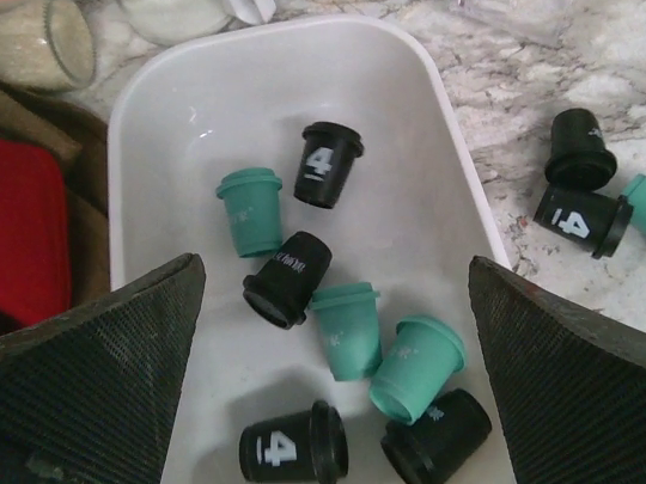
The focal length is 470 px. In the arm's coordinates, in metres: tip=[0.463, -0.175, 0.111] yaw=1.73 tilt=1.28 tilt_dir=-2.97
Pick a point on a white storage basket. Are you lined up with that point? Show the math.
White storage basket: at (172, 111)
Where the gripper would land if it went straight down: (329, 309)
Error right in the picture: about -0.089 m
Error up in the picture: about 0.110 m
Picture right, in the arm's axes = (cos(yaw), sin(yaw)) = (cos(1.73), sin(1.73)) = (-0.159, 0.987)
Picture up, in the arm's axes = (-sin(yaw), cos(yaw)) = (-0.987, -0.159)
Move = error right * picture right + error up * picture up = -0.089 * (-0.159, 0.987) + 0.110 * (-0.987, -0.159) = (-0.094, -0.105) m
Goal = tip + move = (0.463, -0.175) + (-0.094, -0.105) = (0.369, -0.280) m
Length of the move = sqrt((-0.094)^2 + (-0.105)^2) = 0.141 m
Lined up (within 0.02 m)? 0.141 >= 0.02, so no
